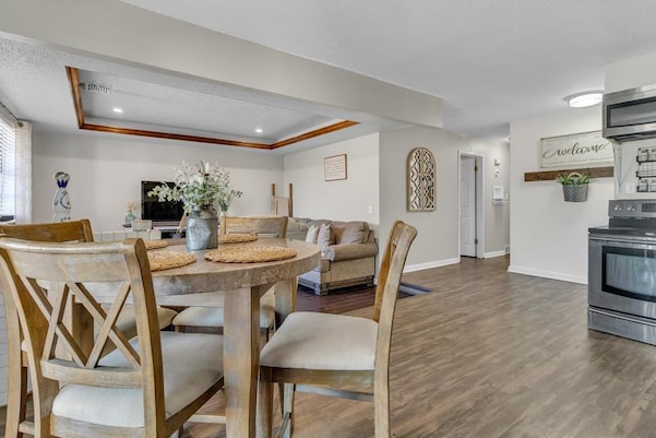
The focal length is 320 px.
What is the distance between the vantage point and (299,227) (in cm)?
512

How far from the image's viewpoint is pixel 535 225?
4.94 m

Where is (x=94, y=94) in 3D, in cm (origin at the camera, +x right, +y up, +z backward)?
(-288, 153, -397)

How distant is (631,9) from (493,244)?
5.10 metres

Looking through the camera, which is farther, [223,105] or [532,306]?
[223,105]

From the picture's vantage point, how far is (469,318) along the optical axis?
3.22 metres

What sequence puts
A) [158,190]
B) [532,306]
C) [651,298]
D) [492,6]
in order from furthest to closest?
[532,306] → [651,298] → [492,6] → [158,190]

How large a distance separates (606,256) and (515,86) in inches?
79.1

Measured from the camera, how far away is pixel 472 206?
21.9 ft

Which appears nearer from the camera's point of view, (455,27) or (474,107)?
(455,27)

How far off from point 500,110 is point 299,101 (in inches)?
123

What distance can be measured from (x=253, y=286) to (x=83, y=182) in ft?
18.5

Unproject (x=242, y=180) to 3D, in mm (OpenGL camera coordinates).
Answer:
(-1766, 795, -6713)

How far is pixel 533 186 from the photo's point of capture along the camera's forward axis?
496 cm

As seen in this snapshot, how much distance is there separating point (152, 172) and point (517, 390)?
6045 millimetres

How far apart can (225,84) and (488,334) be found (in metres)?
3.05

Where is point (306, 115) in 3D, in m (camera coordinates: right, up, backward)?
(-0.33, 1.57, -4.90)

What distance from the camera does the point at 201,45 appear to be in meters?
2.44

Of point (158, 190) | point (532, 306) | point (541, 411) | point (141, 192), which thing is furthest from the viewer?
point (141, 192)

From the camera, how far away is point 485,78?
3.41m

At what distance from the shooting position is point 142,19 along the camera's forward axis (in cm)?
219

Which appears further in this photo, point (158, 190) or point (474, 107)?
point (474, 107)

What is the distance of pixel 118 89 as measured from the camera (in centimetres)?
378
